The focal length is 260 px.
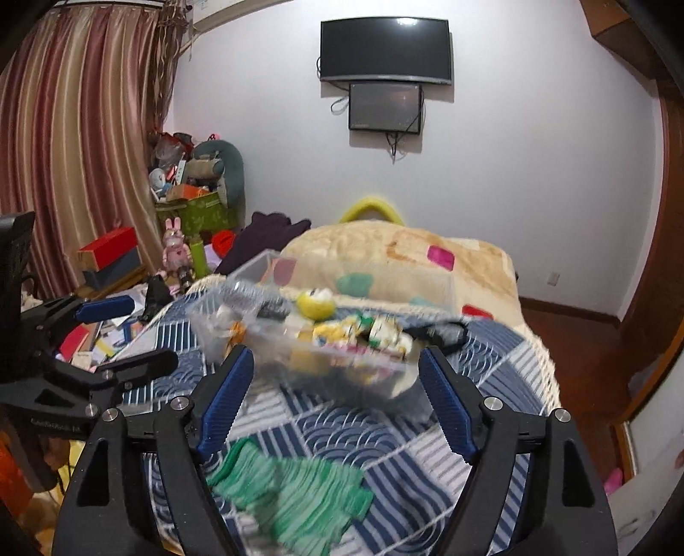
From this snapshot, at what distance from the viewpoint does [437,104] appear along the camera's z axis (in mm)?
1101

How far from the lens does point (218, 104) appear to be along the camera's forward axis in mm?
1427

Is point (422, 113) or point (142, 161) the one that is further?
point (142, 161)

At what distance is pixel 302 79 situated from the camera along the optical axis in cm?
122.8

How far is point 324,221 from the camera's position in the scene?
165.9cm

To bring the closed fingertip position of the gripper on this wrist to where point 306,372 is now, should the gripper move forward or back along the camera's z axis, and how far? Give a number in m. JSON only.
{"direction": "forward", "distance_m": 0.090}

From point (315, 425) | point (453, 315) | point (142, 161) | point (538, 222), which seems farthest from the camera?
point (142, 161)

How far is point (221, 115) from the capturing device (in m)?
1.467

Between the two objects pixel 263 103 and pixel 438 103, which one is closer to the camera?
pixel 438 103

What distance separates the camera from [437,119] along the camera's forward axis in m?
1.141

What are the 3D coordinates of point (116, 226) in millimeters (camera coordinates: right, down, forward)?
(-1460, -389, 1300)

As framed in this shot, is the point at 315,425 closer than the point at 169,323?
Yes

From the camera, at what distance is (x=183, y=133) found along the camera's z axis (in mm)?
1448

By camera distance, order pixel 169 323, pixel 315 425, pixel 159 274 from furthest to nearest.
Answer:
pixel 159 274
pixel 169 323
pixel 315 425

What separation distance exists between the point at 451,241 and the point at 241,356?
826mm

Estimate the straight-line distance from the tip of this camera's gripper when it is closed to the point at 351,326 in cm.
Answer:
11.3

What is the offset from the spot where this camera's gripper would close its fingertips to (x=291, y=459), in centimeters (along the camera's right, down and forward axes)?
(-3.2, 9.0, 2.9)

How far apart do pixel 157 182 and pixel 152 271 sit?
0.641 meters

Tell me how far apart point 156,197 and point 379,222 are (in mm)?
1506

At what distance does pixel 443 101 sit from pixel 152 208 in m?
1.890

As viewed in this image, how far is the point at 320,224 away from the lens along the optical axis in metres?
1.676

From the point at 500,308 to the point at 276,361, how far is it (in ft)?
1.898

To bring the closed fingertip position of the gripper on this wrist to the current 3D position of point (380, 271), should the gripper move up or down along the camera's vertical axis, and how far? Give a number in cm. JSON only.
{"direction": "up", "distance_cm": 5.2}

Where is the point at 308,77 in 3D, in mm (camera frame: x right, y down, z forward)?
(-153, -1226, 1213)

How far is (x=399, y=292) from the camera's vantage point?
1.070ft

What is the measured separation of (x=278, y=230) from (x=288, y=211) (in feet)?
2.857

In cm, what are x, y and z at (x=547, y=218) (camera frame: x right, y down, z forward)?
(126.5, -38.7, 115.8)
